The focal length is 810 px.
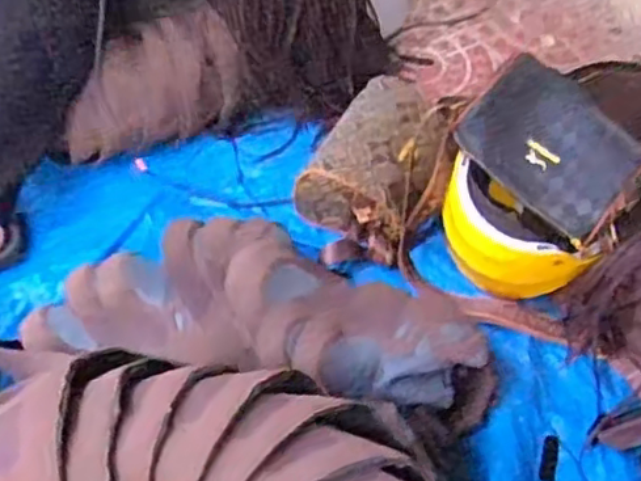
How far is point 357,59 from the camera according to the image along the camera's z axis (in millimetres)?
1230

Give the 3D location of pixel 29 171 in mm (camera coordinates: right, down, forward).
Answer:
(-377, -89, 1150)

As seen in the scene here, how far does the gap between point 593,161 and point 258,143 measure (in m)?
0.521

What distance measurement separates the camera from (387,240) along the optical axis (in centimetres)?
103.8

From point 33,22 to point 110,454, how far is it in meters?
0.730

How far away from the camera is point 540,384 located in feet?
3.004

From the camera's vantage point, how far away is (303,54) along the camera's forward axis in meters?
1.212

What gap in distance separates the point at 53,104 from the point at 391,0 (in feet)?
1.930

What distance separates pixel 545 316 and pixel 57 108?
695mm

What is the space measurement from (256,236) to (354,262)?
165mm

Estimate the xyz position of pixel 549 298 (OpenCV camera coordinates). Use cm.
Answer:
(28.9, 7.2, 98.3)

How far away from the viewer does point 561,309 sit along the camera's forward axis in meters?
0.977

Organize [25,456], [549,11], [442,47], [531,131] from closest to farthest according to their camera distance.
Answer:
[25,456], [531,131], [442,47], [549,11]

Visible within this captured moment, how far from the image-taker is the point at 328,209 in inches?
42.73

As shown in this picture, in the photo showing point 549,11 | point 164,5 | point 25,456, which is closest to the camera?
point 25,456

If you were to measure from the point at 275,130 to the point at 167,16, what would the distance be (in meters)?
0.216

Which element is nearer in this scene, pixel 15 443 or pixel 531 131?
pixel 15 443

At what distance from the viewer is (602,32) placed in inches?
54.12

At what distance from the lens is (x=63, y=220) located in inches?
46.50

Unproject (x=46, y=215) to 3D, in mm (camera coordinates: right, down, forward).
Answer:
(-363, -31, 1169)

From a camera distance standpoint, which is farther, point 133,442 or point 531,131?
point 531,131

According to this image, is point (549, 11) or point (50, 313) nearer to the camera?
point (50, 313)

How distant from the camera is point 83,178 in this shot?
3.879 feet
